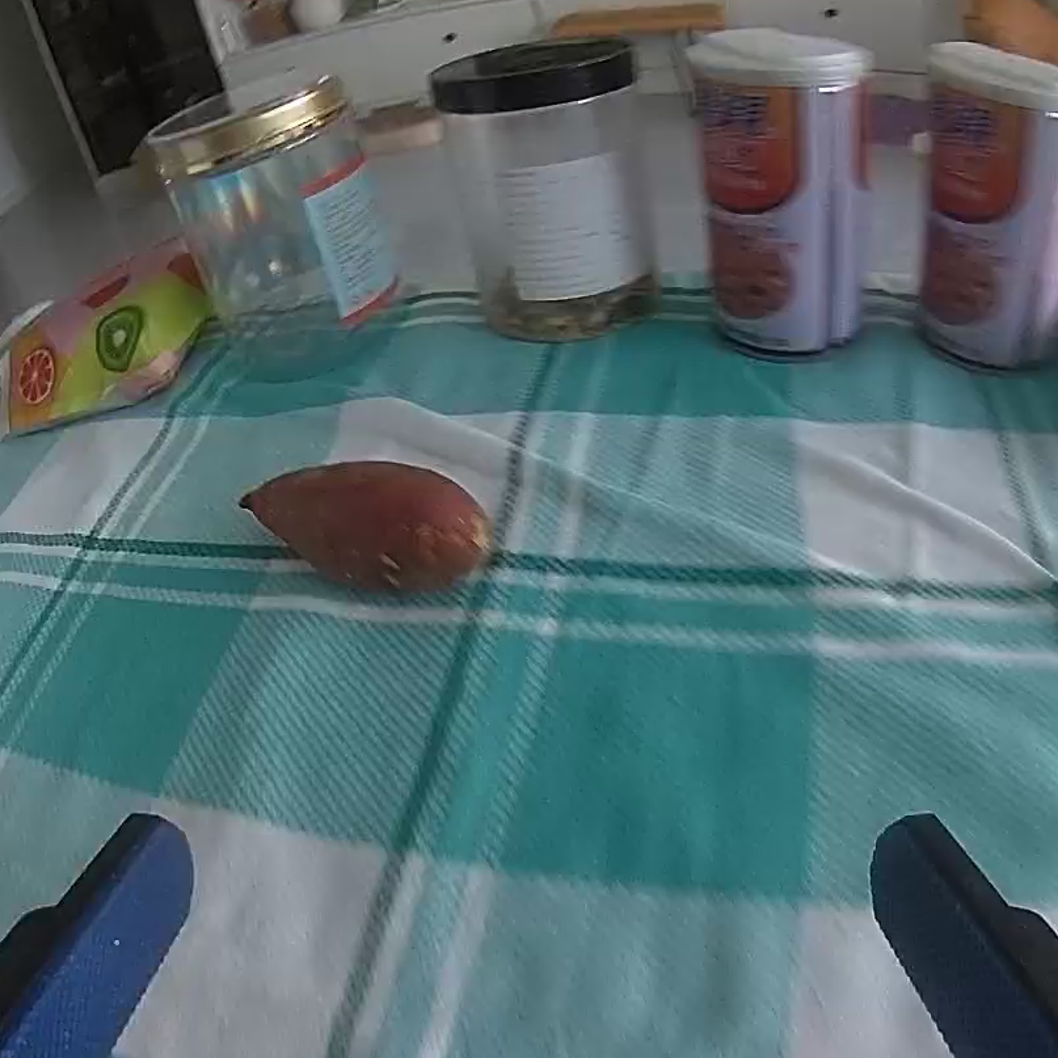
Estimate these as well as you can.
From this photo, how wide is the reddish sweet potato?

3.8 centimeters

